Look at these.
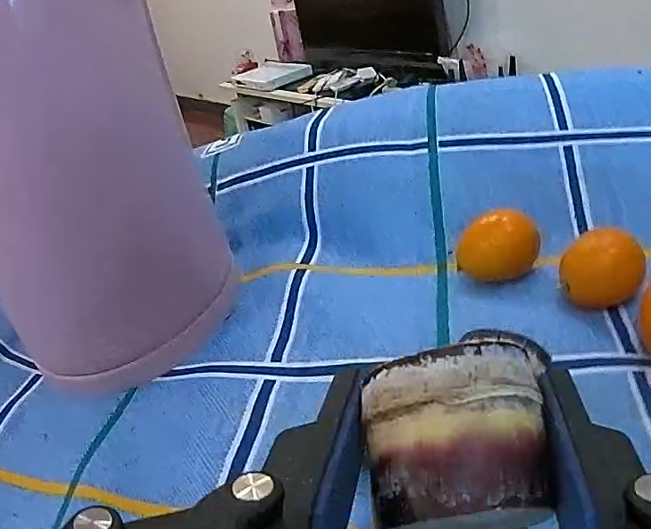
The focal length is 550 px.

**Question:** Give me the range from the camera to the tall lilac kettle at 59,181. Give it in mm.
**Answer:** 214 mm

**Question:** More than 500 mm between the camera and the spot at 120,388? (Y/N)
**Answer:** N

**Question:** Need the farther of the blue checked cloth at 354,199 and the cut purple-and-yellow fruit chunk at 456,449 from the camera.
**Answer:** the blue checked cloth

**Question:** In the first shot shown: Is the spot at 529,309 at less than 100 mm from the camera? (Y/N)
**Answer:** N

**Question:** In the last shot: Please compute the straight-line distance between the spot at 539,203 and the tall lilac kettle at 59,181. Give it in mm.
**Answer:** 242 mm

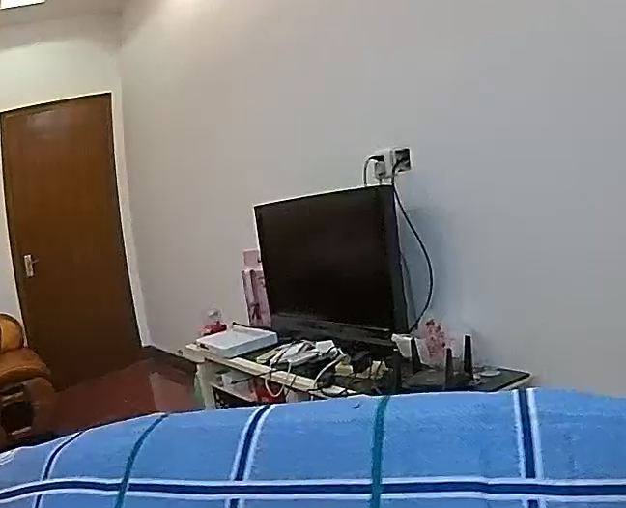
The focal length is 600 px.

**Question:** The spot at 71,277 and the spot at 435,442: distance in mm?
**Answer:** 4449 mm

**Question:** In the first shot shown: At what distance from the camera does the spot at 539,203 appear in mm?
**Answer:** 284 mm

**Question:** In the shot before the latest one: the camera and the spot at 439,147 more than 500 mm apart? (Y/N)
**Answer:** N

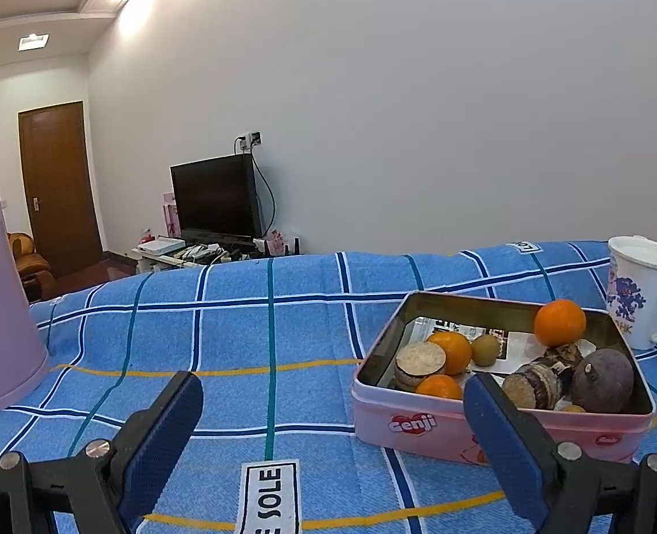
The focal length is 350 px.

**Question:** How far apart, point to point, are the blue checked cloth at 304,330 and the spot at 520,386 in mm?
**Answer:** 205 mm

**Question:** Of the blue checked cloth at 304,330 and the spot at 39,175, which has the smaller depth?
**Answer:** the blue checked cloth at 304,330

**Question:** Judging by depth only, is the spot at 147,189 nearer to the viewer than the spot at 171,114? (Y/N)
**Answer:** N

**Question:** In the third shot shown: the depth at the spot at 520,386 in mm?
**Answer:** 192 mm

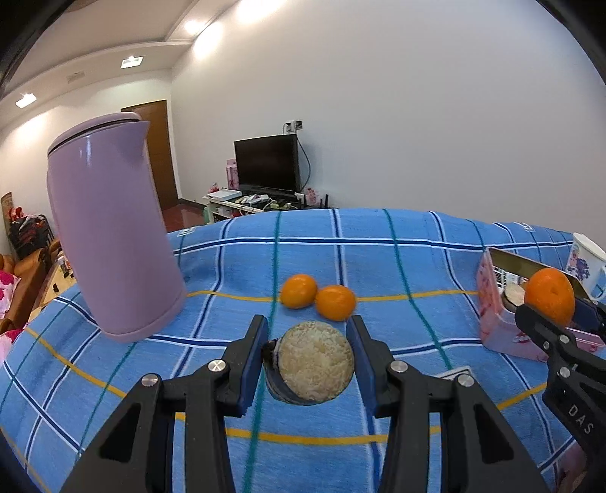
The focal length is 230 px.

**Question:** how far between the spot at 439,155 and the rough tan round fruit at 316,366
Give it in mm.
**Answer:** 1350 mm

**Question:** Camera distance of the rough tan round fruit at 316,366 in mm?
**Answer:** 84 mm

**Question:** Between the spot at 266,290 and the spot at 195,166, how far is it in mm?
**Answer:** 3526 mm

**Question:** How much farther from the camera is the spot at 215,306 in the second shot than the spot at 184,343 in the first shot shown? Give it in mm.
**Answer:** 3010 mm

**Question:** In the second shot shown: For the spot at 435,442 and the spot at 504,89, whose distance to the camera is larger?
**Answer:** the spot at 504,89

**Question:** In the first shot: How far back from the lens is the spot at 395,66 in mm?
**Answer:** 1777 mm

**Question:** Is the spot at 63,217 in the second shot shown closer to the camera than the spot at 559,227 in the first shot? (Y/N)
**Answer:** N

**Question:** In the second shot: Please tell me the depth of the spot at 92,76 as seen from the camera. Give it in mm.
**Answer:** 4373 mm

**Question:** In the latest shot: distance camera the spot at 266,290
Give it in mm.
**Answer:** 268 mm

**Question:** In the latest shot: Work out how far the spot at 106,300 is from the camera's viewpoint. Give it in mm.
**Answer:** 169 mm

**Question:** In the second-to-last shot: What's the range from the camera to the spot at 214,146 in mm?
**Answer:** 2030 mm

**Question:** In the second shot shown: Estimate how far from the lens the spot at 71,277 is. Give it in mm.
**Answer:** 4298 mm

